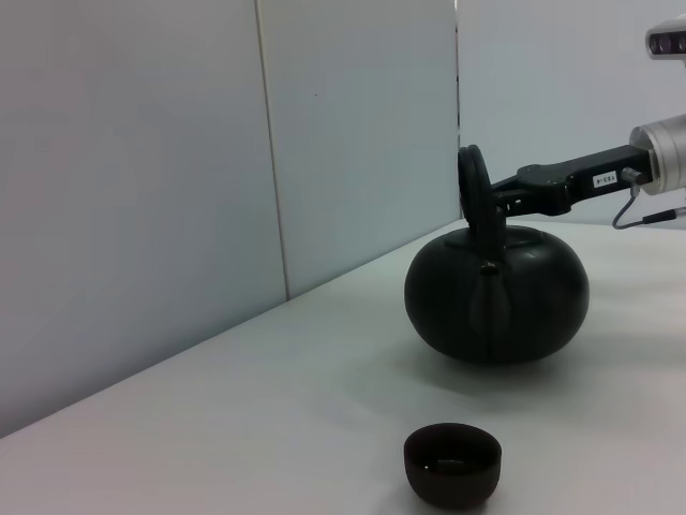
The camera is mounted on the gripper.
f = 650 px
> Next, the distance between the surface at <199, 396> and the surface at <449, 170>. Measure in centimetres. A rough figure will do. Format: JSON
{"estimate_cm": 58}
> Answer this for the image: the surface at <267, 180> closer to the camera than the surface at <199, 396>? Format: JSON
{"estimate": false}
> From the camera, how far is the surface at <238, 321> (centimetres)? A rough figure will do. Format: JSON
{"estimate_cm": 64}
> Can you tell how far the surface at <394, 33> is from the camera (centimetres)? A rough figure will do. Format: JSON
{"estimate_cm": 80}
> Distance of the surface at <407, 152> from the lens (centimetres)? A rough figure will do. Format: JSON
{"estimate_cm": 85}
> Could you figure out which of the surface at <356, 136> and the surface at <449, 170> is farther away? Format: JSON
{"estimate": "surface at <449, 170>"}
